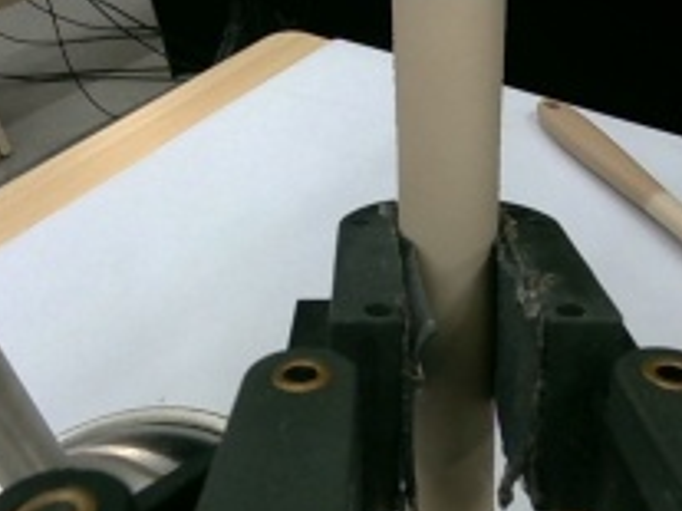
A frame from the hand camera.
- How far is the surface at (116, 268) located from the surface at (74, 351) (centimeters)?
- 5.8 centimeters or so.
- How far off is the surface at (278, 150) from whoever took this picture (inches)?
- Roughly 18.6 inches from the viewpoint.
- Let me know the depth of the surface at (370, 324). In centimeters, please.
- It's roughly 7.8 centimeters from the lens.
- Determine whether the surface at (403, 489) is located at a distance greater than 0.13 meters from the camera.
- No
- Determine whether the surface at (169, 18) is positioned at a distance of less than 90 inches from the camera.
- Yes
